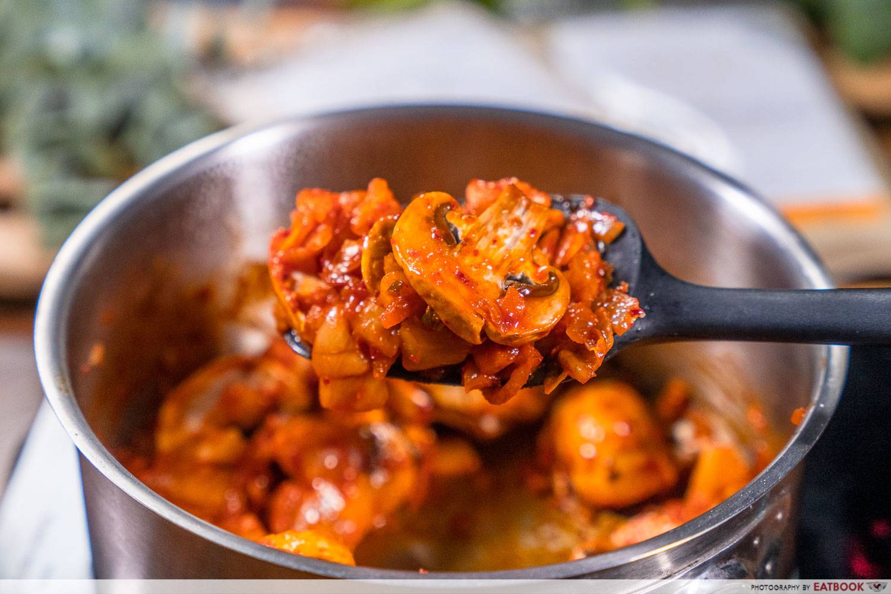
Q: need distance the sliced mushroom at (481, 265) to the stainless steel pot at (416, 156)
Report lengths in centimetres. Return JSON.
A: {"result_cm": 9}
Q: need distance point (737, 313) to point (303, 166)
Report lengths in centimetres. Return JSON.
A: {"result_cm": 13}
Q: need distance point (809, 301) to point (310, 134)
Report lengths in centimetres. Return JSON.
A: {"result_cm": 15}
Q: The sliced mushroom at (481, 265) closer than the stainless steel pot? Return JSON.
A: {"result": true}
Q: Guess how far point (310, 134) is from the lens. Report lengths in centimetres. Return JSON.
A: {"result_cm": 38}
